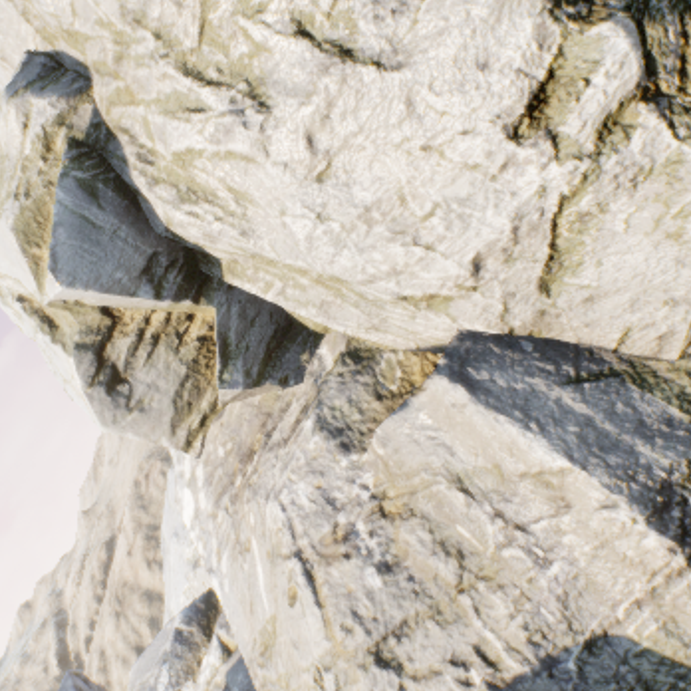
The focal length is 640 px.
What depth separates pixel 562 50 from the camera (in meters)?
7.44

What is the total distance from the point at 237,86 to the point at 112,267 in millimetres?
4794

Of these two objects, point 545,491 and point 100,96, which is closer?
point 545,491

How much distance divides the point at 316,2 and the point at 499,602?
9.12m

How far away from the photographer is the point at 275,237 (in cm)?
1088

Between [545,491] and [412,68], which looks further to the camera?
[545,491]

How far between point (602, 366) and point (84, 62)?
35.5 ft

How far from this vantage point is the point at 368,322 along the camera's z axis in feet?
38.9

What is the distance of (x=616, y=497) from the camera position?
9.12 m

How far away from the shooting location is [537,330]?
1037cm

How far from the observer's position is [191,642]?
52.7 ft

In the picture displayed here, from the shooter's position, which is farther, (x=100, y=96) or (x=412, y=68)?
(x=100, y=96)

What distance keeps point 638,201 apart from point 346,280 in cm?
434

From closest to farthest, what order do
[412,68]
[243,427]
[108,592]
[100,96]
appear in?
[412,68] < [100,96] < [243,427] < [108,592]

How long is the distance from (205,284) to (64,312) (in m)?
4.41

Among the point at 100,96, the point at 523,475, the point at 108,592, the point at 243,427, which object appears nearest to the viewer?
the point at 523,475

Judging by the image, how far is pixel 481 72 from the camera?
7807 millimetres

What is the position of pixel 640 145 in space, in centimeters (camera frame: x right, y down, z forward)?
(334, -233, 783)

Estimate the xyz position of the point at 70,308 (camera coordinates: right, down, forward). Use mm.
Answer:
(-6470, -871, 14109)

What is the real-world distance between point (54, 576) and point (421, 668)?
174ft

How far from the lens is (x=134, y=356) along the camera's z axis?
14977 mm

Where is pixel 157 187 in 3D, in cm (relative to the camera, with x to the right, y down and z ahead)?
(-366, -306, 1180)

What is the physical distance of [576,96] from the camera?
7673 mm
